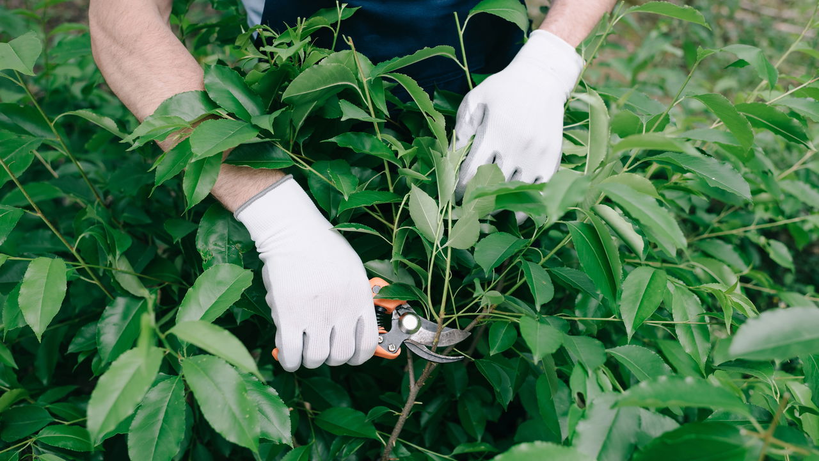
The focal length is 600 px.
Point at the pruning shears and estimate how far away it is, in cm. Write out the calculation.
Pixel: (407, 330)
Edge pixels: (272, 349), (462, 356)
Size in pixels = √((462 − 272)² + (356 − 349)²) = 190 px
True size ≈ 19.4 cm
Distance from the camera = focal length × true size ÷ size in pixels = 600 × 19.4 ÷ 190 = 61.3 cm
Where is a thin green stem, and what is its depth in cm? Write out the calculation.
Pixel: (60, 139)
Edge pixels: (14, 72), (104, 205)
Size in pixels = √((104 − 14)² + (205 − 72)²) = 161 px
True size ≈ 18.6 cm
Distance from the camera = focal length × true size ÷ size in pixels = 600 × 18.6 ÷ 161 = 69.3 cm
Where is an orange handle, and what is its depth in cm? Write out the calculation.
Pixel: (377, 302)
Edge pixels: (277, 361), (401, 300)
Size in pixels = √((401 − 277)² + (361 − 300)²) = 138 px
True size ≈ 14.5 cm
Distance from the camera = focal length × true size ÷ size in pixels = 600 × 14.5 ÷ 138 = 63.0 cm
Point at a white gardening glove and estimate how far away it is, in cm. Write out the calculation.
Pixel: (310, 280)
Edge pixels: (270, 186), (344, 362)
Size in pixels = √((344 − 270)² + (362 − 186)²) = 191 px
True size ≈ 19.9 cm
Distance from the camera = focal length × true size ÷ size in pixels = 600 × 19.9 ÷ 191 = 62.5 cm
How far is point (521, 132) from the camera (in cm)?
65.2
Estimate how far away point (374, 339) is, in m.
0.621
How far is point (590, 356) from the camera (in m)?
0.488
